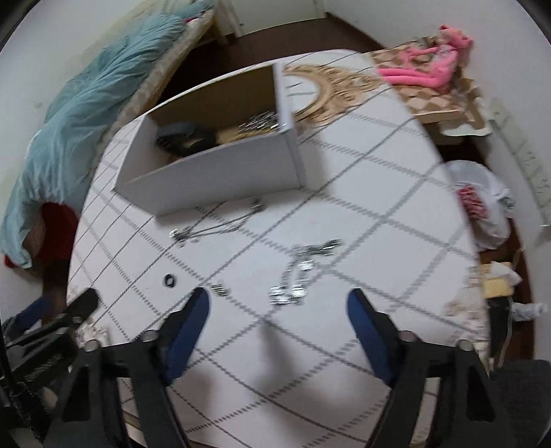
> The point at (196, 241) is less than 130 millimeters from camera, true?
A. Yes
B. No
B
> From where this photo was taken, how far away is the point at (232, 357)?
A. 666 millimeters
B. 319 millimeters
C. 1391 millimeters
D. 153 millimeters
D
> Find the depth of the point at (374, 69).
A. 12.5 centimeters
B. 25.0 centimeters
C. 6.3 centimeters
B
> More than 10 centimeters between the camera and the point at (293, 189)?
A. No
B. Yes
B
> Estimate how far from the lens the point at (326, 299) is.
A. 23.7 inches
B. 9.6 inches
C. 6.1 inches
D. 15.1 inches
C
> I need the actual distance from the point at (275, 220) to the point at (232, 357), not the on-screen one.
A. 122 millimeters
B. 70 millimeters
A
